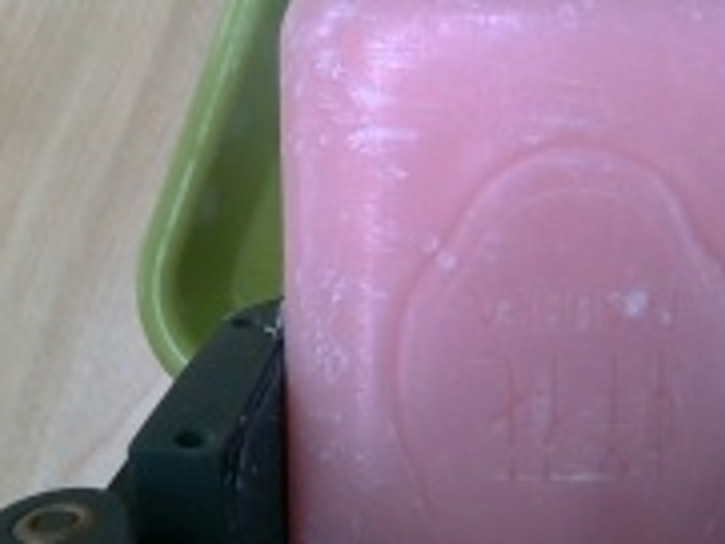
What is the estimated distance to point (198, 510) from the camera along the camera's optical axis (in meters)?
0.064

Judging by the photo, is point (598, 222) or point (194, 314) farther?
point (194, 314)

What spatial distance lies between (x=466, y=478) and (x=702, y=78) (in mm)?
35

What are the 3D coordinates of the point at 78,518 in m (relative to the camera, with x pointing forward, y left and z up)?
(0.068, 0.022, -0.019)

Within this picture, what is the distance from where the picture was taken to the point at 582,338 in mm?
65

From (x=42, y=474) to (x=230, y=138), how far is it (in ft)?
0.287

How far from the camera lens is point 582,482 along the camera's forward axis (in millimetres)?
65

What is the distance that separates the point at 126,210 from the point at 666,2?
13.5cm

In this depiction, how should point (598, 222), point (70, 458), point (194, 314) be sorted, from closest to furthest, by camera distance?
1. point (598, 222)
2. point (194, 314)
3. point (70, 458)

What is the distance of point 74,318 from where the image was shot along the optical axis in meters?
0.182

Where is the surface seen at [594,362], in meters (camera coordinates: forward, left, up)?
(0.065, -0.018, -0.007)

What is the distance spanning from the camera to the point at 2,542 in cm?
6.6

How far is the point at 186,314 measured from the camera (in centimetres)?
14.0

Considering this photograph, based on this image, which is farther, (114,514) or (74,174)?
(74,174)

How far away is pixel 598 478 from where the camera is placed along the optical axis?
0.065 m

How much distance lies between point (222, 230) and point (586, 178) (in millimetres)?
87

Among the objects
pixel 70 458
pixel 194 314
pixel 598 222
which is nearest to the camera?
pixel 598 222

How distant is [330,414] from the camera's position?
6.8 cm

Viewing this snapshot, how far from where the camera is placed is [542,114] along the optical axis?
0.065 meters

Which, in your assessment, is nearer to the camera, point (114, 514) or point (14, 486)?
point (114, 514)

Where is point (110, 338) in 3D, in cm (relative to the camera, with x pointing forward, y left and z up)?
(18.1, 5.0, -1.4)

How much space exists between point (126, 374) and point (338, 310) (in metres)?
0.123
